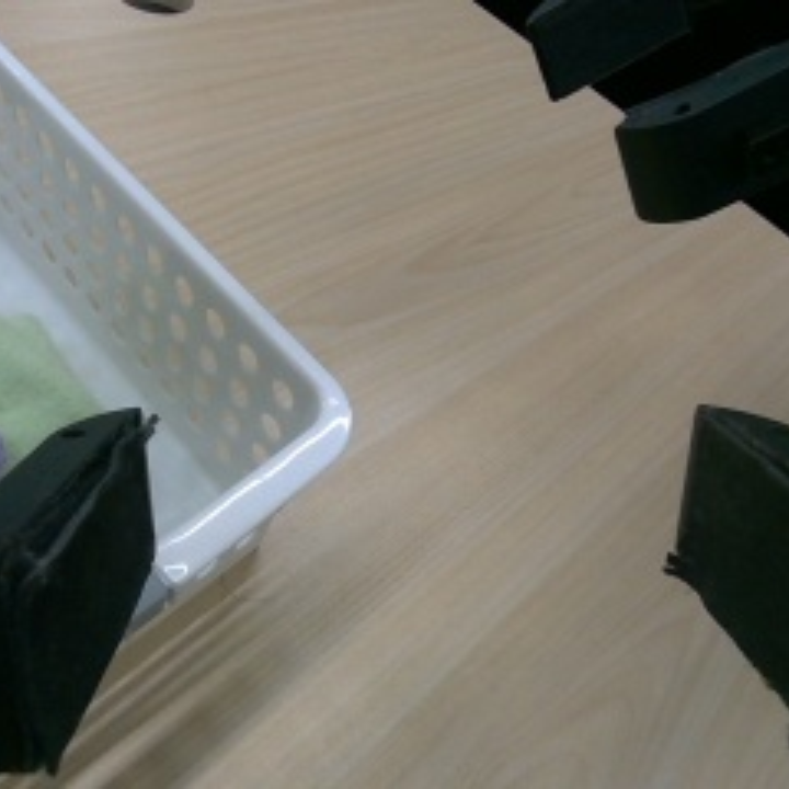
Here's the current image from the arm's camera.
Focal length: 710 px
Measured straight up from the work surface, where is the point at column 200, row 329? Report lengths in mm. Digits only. 61
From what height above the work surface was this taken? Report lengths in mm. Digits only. 223
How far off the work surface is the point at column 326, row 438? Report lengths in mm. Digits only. 82
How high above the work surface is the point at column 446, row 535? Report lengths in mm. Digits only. 0
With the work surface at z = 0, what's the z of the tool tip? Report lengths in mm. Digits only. 136
